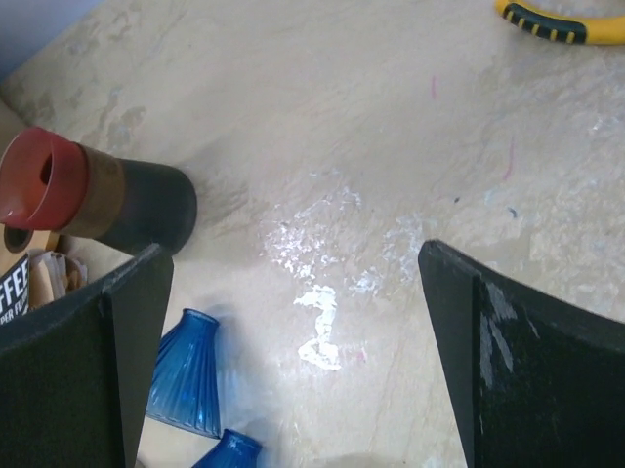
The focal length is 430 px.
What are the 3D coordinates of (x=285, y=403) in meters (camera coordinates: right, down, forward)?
(-0.020, 0.123, 0.306)

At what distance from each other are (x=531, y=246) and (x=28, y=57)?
0.659 meters

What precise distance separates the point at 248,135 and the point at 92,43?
31.7 cm

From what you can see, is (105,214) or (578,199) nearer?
(578,199)

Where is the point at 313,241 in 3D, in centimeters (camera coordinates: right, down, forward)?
(0.1, 0.6, 32.6)

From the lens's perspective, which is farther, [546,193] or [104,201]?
[104,201]

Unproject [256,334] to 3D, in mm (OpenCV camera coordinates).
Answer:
(-44, 79, 330)

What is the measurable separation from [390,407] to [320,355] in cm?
5.8

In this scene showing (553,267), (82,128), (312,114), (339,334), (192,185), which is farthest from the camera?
(82,128)

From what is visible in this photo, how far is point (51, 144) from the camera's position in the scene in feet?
0.963

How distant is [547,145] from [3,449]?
294 millimetres

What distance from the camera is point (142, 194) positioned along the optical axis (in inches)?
13.14

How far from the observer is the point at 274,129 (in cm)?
36.6

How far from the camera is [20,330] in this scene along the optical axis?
7.7 cm

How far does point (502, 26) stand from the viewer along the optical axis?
0.296m

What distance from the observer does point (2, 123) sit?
0.494 meters

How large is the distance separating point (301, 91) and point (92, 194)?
0.187 m

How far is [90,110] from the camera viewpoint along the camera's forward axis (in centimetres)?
50.6

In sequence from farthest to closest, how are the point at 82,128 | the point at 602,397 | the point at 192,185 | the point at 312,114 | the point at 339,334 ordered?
the point at 82,128 > the point at 192,185 > the point at 312,114 > the point at 339,334 > the point at 602,397

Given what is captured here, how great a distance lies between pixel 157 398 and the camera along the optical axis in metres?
0.297

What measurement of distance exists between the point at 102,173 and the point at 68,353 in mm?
257

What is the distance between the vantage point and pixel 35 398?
0.234ft

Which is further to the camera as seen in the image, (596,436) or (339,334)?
(339,334)
